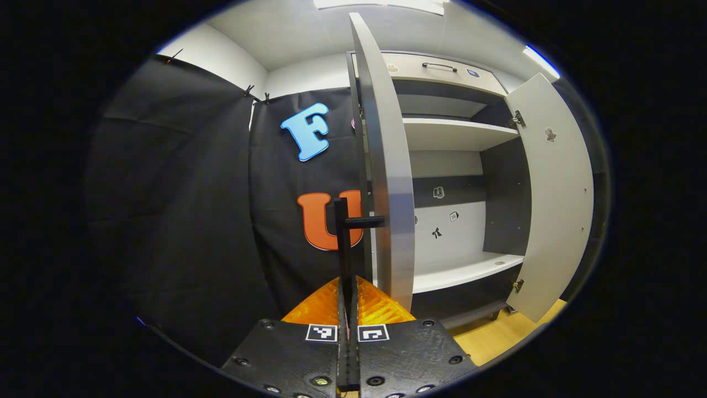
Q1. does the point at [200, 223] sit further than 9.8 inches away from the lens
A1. Yep

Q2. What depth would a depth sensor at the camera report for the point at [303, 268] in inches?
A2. Roughly 30.2 inches.

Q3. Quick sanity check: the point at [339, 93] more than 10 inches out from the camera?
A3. Yep

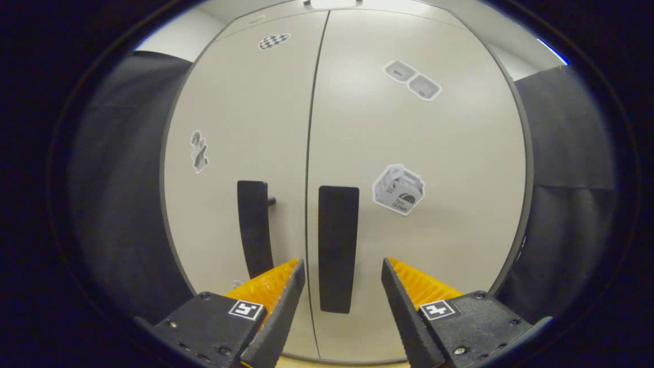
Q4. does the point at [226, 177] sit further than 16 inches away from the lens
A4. Nope

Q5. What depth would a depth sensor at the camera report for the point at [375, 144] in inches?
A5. Roughly 6.2 inches.

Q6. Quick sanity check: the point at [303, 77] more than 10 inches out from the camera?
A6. Nope

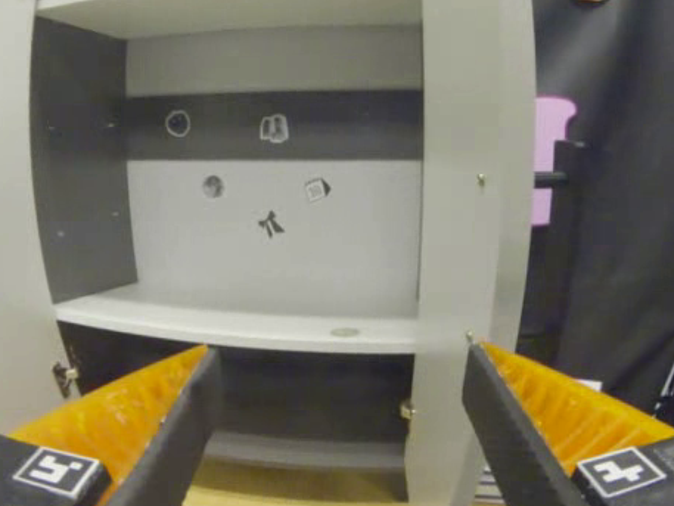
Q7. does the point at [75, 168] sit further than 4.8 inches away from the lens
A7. Yep

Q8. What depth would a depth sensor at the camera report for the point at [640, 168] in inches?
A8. Roughly 13.7 inches.

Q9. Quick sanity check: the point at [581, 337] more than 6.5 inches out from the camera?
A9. Yep

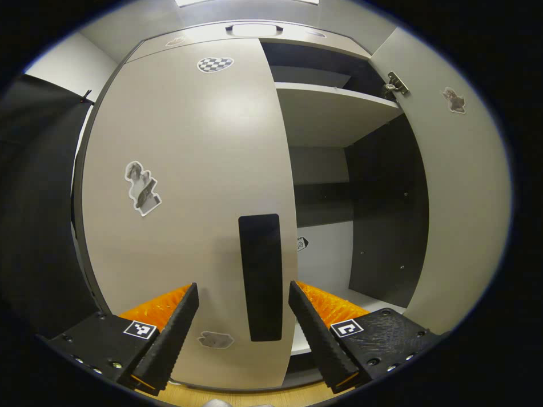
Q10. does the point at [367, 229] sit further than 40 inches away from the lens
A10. Nope

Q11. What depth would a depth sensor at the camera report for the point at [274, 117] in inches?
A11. Roughly 7.1 inches.

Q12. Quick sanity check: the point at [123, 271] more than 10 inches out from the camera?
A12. Nope

